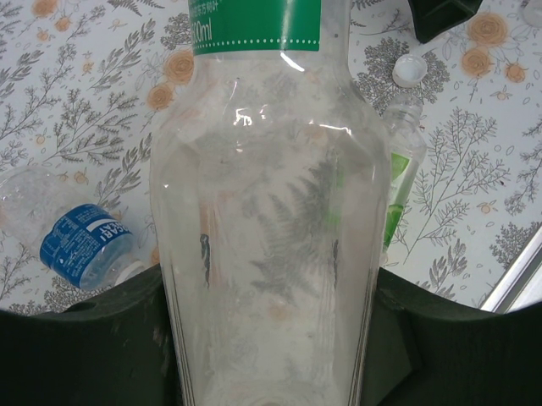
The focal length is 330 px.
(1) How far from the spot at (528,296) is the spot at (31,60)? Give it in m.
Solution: About 0.570 m.
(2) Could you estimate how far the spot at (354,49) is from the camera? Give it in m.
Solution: Roughly 0.351 m from the viewpoint.
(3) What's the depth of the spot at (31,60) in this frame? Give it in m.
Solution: I'd say 0.383 m.
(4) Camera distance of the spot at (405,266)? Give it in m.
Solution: I'd estimate 0.302 m.
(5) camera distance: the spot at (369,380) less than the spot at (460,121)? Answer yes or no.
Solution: Yes
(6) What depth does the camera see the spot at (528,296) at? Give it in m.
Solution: Roughly 0.289 m.
